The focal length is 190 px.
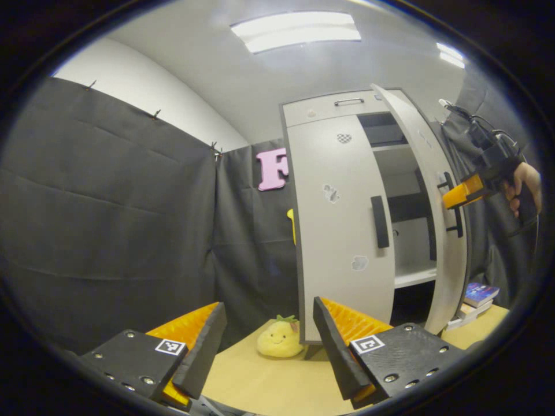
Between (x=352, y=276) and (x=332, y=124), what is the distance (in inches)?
20.87

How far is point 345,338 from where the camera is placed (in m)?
0.079

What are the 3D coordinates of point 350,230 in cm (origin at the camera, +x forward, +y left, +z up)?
(44.5, -18.8, -6.4)

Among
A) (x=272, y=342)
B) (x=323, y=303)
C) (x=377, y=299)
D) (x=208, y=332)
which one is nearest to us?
(x=208, y=332)

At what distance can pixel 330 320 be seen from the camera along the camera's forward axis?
0.100 meters

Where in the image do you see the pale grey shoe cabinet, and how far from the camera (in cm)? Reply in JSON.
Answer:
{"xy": [328, 109], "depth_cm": 56.9}

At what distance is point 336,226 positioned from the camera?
0.464 metres

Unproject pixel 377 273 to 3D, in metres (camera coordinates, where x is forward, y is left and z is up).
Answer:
(0.383, -0.251, -0.182)

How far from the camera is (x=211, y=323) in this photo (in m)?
0.099

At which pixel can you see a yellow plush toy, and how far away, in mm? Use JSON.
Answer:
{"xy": [279, 340], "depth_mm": 514}

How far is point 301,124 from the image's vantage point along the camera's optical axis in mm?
594

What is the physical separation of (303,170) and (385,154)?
0.274 meters

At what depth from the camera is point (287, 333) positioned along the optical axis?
0.548 metres

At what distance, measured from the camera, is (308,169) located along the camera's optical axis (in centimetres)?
53.8

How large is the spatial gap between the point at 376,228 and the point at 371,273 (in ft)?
0.419

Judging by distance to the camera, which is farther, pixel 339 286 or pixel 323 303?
pixel 339 286

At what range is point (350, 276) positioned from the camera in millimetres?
412

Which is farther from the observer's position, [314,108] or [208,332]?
[314,108]

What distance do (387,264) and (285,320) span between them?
1.744ft

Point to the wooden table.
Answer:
(267, 386)
